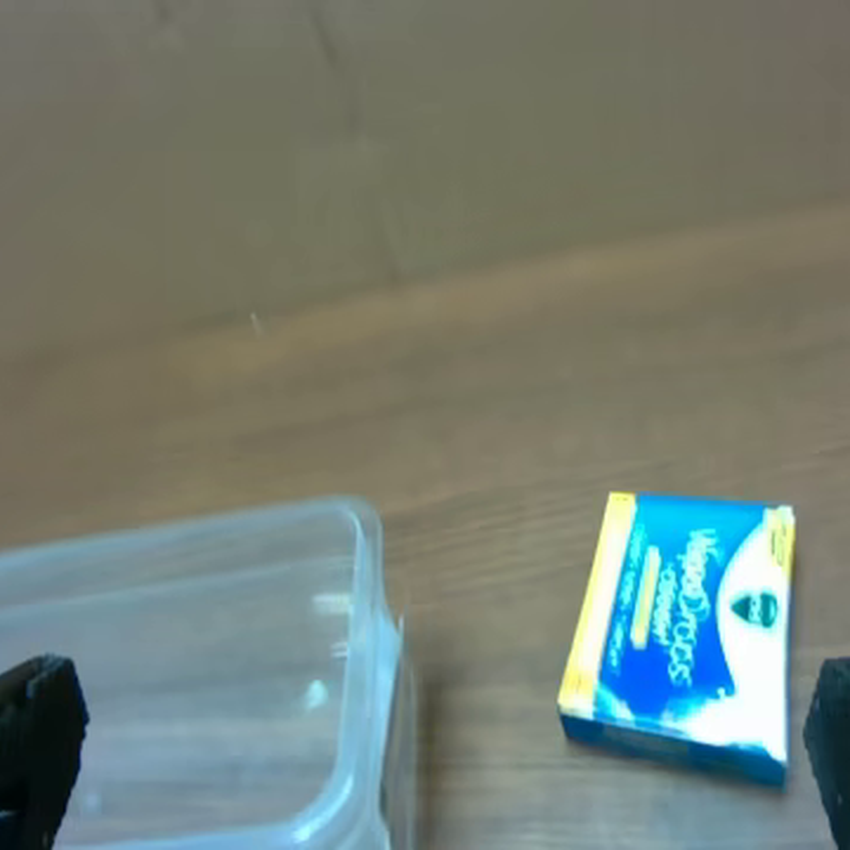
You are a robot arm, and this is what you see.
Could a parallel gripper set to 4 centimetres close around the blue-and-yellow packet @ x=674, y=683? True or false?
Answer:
False.
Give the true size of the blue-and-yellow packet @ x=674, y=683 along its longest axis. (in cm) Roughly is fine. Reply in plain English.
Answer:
around 11 centimetres
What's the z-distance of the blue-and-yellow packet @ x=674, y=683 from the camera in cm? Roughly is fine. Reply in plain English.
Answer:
It's about 29 centimetres away.
